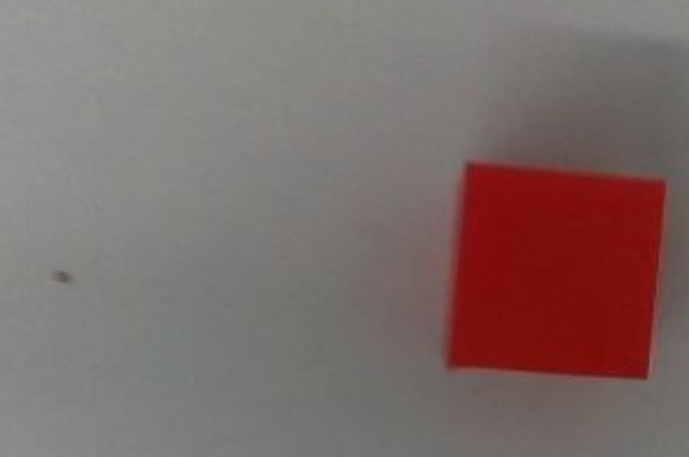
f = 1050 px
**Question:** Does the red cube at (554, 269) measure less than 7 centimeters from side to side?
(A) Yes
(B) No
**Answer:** A

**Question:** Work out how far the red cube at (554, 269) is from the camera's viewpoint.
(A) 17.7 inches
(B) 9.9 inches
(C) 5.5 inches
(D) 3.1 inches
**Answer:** B

